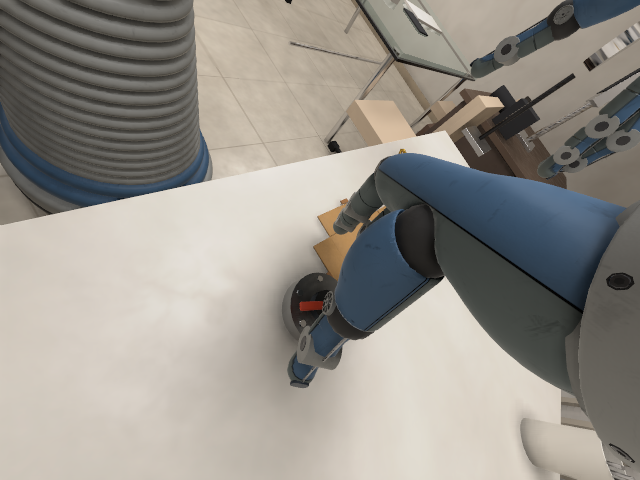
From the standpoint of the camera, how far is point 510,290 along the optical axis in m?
0.07

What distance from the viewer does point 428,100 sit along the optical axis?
315.5 cm

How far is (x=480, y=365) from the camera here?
1.524ft

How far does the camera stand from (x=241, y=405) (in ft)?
0.77

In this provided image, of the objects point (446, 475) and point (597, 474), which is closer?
point (446, 475)

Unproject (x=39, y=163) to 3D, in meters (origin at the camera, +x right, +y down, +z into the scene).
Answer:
(-0.752, -0.205, 0.615)

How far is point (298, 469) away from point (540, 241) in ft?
1.00

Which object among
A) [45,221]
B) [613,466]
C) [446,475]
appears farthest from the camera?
[613,466]

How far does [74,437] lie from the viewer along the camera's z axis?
6.78 inches

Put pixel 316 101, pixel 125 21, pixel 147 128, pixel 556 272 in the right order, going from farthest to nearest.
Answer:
pixel 316 101 → pixel 147 128 → pixel 125 21 → pixel 556 272

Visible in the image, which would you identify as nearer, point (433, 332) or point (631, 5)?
point (631, 5)

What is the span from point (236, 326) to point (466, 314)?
1.608 ft

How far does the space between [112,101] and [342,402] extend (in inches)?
28.77

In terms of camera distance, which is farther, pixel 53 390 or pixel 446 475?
pixel 446 475

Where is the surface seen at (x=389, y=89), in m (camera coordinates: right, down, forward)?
(0.850, -1.842, 2.809)

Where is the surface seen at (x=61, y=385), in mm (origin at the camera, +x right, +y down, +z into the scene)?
(-201, 113, 178)

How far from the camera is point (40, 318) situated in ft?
0.61

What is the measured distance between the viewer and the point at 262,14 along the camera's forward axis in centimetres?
193.9

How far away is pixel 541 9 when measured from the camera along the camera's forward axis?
2242mm

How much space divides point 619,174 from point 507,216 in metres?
3.73

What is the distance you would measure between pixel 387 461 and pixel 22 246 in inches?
17.56

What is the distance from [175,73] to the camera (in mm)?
553

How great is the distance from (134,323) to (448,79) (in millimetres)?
3889
